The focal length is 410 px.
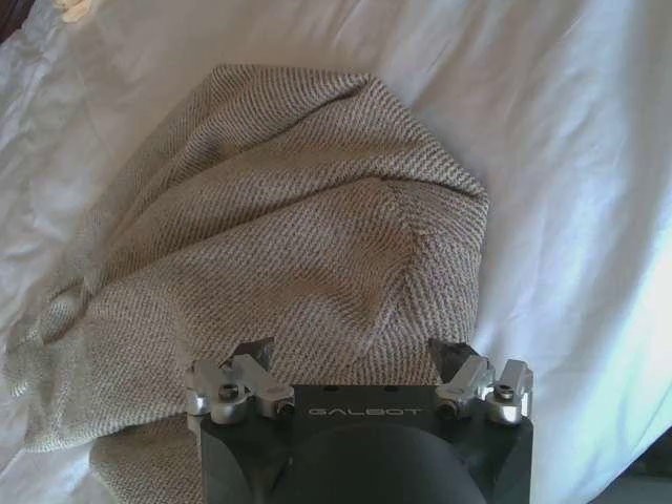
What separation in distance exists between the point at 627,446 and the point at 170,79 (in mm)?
660

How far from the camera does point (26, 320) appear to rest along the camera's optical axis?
0.63 metres

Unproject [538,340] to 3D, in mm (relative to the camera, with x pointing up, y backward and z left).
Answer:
(-52, -249, -126)

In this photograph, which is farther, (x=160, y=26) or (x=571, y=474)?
(x=160, y=26)

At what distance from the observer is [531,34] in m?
0.28

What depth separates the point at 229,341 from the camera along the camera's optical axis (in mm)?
305

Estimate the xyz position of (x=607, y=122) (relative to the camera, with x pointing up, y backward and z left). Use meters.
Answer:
(0.080, -0.244, -0.165)

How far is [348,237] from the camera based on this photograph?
0.29 m

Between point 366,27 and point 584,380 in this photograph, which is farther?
point 366,27

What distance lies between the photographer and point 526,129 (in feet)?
0.87

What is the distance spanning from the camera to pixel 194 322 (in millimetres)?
321

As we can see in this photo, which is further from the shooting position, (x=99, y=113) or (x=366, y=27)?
(x=99, y=113)

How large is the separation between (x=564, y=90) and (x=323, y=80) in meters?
0.17

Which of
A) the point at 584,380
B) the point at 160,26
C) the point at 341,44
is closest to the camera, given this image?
the point at 584,380

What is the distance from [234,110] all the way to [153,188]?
12.8cm

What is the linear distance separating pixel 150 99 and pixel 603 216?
610mm

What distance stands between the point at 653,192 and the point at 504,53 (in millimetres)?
137

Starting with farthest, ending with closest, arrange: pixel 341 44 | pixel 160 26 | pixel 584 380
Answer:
pixel 160 26, pixel 341 44, pixel 584 380

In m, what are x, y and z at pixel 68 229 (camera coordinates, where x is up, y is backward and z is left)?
(0.042, -0.666, 0.428)

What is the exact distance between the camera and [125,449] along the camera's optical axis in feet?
1.18

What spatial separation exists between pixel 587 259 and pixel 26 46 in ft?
5.00

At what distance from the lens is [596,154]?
243mm

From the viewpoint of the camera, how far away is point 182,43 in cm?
60.3
